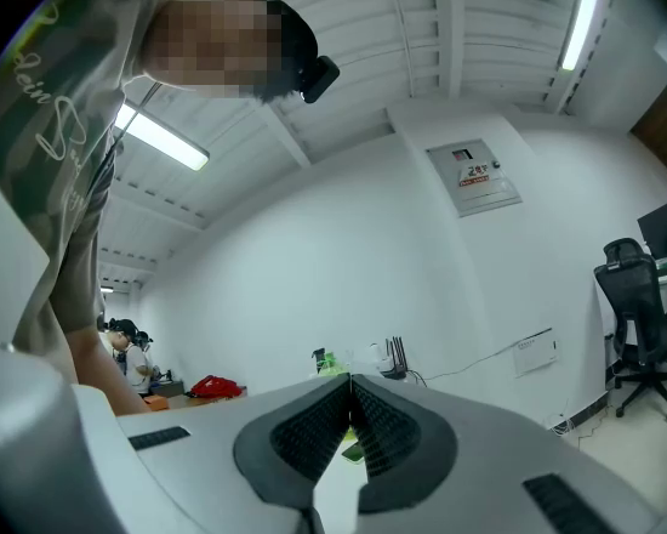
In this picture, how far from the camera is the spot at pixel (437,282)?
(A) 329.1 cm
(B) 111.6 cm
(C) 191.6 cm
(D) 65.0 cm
(B)

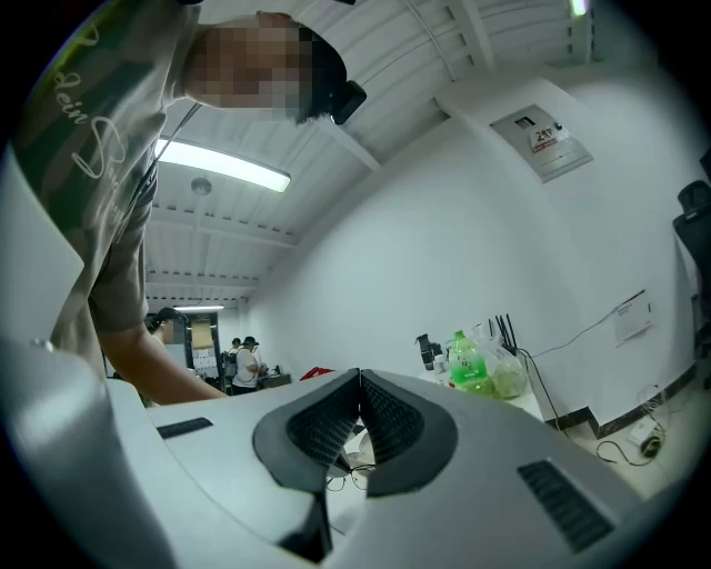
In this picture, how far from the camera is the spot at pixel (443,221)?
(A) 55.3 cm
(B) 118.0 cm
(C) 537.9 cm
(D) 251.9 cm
(B)

